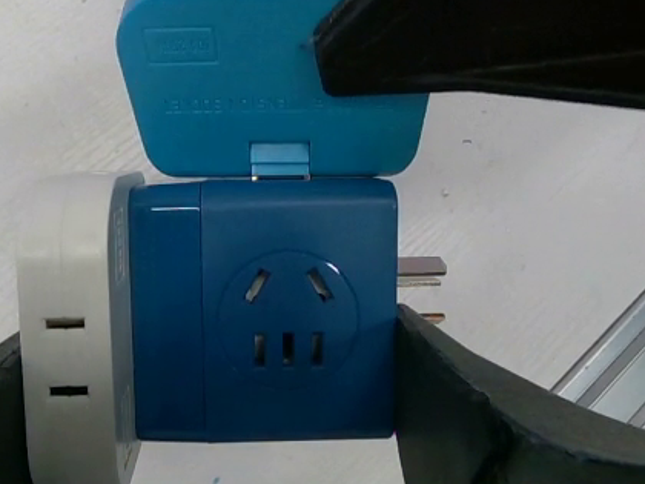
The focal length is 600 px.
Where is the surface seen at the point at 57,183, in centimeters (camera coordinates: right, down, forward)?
(-5.2, -1.1, 11.2)

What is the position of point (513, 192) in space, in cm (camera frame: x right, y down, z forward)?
(10.1, -2.6, 32.7)

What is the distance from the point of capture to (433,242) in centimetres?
31.1

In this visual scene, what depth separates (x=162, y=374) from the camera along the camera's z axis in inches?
5.05

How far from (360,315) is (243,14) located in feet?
0.22

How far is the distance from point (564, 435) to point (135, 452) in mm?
90

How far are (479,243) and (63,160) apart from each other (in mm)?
210

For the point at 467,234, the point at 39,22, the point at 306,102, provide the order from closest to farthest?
the point at 306,102 → the point at 39,22 → the point at 467,234

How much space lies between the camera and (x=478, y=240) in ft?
1.05

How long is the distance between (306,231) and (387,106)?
1.23 inches

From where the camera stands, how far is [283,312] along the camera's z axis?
0.427ft

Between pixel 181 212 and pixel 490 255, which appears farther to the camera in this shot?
pixel 490 255

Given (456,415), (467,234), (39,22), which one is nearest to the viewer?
(456,415)

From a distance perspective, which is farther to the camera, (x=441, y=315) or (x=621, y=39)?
(x=441, y=315)

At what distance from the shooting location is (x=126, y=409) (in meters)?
0.12

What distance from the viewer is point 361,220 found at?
130 mm

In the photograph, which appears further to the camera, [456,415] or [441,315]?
[441,315]

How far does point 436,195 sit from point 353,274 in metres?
0.19

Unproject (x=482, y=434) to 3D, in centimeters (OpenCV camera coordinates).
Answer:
(2.2, 2.7, 8.6)

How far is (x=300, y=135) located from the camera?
0.13m

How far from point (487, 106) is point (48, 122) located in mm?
223

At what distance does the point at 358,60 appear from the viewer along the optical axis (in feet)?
0.37

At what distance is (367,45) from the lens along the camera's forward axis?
0.11m
